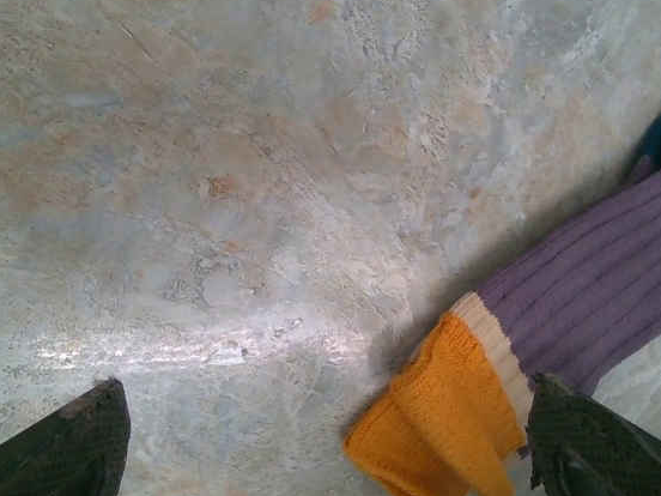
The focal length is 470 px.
Along the camera's viewing axis, point x=129, y=493 is 154 mm out.
The camera's distance to point x=214, y=56 comes out to 128 mm.
Looking at point x=308, y=155 and point x=589, y=417, what sits nearer the lens is point x=589, y=417.
Relative to the camera, point x=454, y=14 sits at a depth of 152 mm.
Point x=589, y=417 and point x=129, y=493 are 144 mm apart.
Judging by eye, point x=596, y=449 is 73 mm from the camera.
